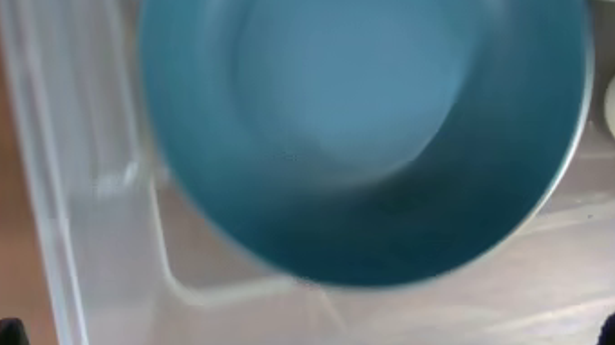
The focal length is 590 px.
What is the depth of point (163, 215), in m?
0.311
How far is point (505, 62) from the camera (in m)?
0.302
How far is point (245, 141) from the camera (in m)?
0.284
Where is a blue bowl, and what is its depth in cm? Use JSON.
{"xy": [366, 51], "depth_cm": 30.0}
